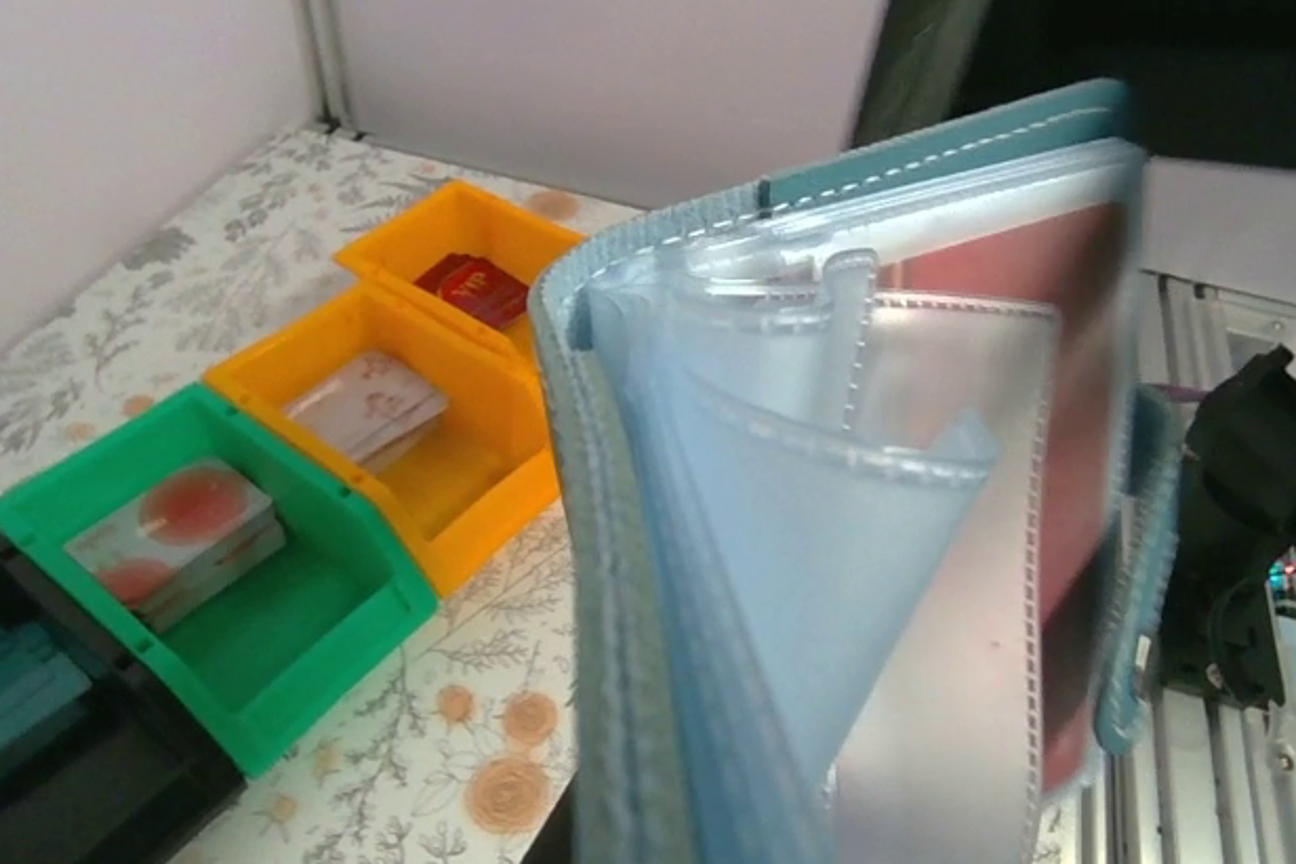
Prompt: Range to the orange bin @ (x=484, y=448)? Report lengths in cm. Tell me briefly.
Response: Estimated at 56.8 cm.

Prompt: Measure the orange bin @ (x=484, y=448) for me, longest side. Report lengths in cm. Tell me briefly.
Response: Roughly 18.4 cm at its longest.

